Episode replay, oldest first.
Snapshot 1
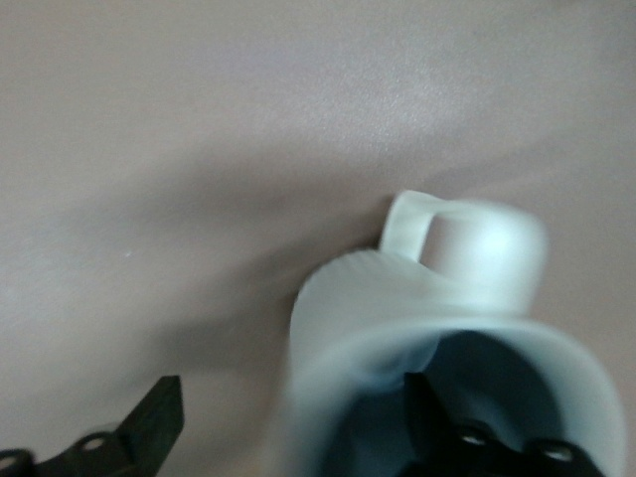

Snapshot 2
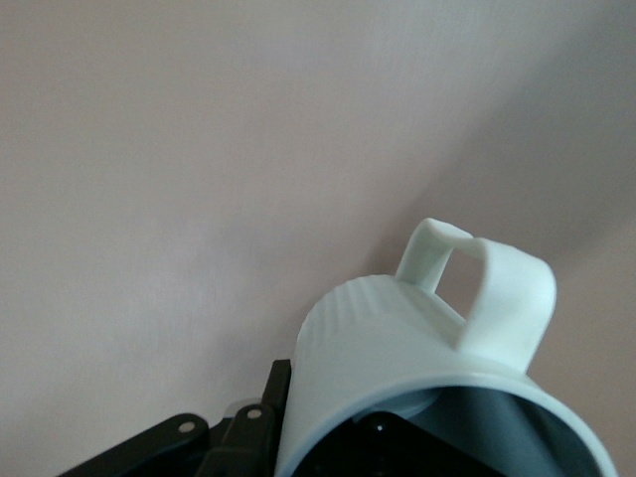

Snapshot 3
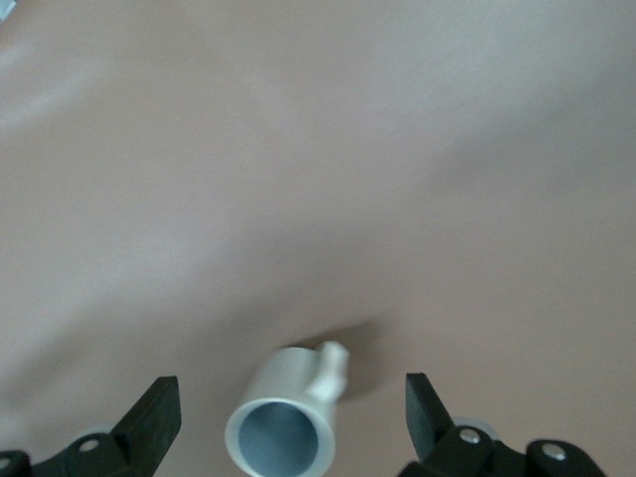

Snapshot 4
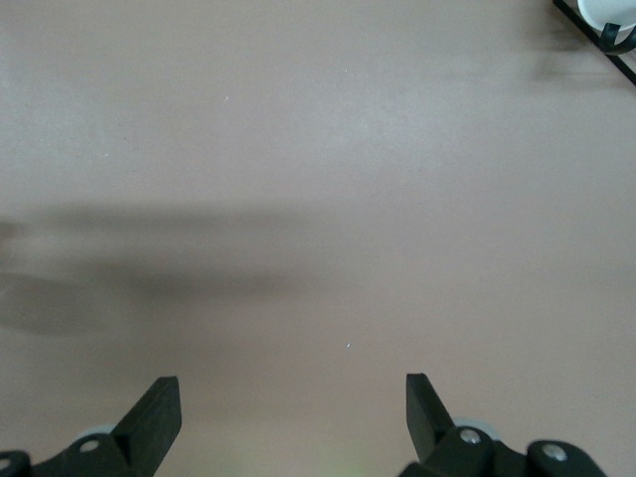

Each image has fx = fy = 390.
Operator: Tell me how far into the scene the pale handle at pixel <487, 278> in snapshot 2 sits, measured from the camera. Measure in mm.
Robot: Approx. 111 millimetres.
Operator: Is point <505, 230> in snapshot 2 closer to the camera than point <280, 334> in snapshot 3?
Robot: Yes.
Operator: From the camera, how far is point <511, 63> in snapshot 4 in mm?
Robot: Approx. 525 millimetres.
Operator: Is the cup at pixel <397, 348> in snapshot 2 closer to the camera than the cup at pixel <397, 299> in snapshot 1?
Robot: Yes.
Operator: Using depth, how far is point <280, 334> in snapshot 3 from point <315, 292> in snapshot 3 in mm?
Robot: Approx. 59 millimetres.
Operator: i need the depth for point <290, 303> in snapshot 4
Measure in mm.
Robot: Approx. 584 millimetres.
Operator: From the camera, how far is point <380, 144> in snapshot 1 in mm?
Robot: Approx. 185 millimetres.
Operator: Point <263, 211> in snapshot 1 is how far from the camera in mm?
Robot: Approx. 191 millimetres.
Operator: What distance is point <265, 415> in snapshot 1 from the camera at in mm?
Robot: Approx. 214 millimetres.
